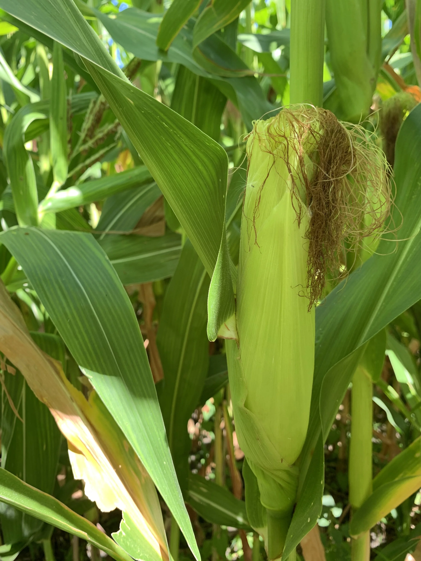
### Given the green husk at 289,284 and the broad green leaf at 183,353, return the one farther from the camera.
broad green leaf

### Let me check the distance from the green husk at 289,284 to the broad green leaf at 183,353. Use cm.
21.1

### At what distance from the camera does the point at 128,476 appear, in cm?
41.3

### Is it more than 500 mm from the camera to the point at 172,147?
No.

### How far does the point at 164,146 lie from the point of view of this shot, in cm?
30.1

